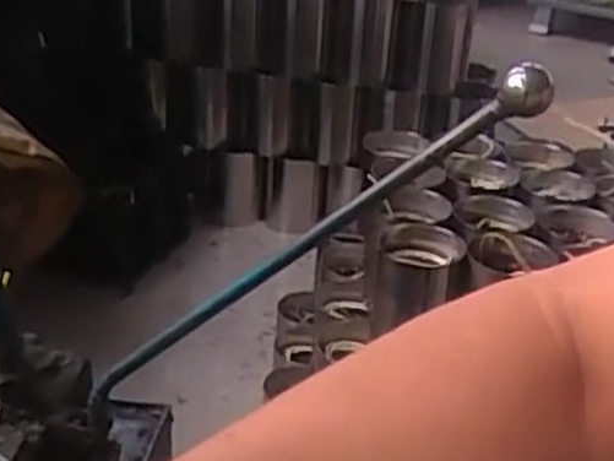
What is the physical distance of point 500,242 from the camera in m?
0.930

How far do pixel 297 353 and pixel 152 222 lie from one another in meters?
0.564

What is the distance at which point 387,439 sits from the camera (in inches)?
14.20

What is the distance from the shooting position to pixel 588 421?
361mm

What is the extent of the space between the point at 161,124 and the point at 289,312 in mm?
643

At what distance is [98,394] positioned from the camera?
27.24 inches

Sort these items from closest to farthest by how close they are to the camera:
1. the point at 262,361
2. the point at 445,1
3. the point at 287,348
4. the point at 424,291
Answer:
the point at 424,291 → the point at 287,348 → the point at 262,361 → the point at 445,1

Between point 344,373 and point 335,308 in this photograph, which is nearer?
point 344,373

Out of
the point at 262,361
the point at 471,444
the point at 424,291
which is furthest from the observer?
the point at 262,361

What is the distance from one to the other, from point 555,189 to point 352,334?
324 millimetres

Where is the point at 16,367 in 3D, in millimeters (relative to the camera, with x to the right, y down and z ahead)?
(-226, 106, 691)

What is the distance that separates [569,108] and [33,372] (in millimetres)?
1952

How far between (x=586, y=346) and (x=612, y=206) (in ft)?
2.395

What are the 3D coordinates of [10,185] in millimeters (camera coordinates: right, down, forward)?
(-415, -63, 1245)

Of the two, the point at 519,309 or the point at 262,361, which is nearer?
the point at 519,309

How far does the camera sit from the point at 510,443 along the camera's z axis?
1.195 ft

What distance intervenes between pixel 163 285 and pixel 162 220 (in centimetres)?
16.6

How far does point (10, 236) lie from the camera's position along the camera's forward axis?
1.298 m

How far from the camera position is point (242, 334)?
144.5 centimetres

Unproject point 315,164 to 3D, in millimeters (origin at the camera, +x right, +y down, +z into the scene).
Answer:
(17, -131, 1750)

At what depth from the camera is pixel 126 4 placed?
1.712 m

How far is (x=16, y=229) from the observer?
4.271 ft

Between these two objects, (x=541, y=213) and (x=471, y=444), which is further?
(x=541, y=213)
